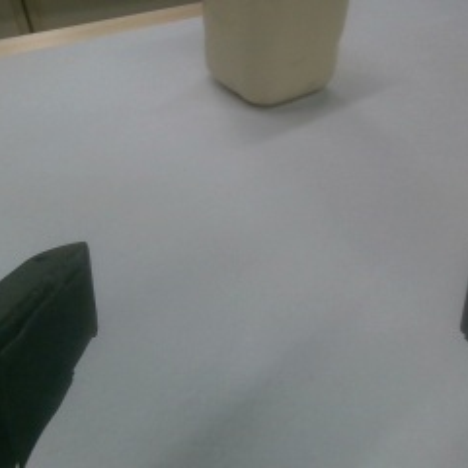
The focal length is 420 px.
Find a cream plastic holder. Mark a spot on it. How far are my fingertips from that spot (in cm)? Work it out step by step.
Where the fingertips would meet: at (274, 262), depth ≈ 11.4 cm
Cream plastic holder: at (273, 38), depth ≈ 26.5 cm
Forward = object depth - fingertip depth = 26.5 - 11.4 = 15.1 cm
Right of the fingertips ≈ 1.3 cm
Down from the fingertips ≈ -13.1 cm
Distance = sqrt(forward^2 + right^2 + down^2) = sqrt(15.1^2 + 1.3^2 + (-13.1)^2) = 20.0 cm
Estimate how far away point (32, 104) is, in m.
0.301
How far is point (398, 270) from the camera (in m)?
0.201
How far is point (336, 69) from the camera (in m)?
0.355
